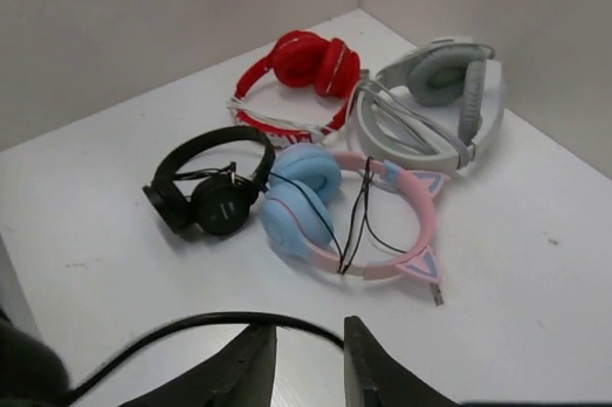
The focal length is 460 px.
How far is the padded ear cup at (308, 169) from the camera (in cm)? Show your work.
True span ≈ 8.2 cm
Edges: (277, 157), (340, 182)
Span in pixels = √((340 - 277)² + (182 - 157)²) = 68 px
Distance from the camera = focal length · true span / span in pixels = 460 · 8.2 / 68 = 55.5 cm
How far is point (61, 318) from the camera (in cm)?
50.6
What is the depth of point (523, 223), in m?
0.57
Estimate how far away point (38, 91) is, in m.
0.62
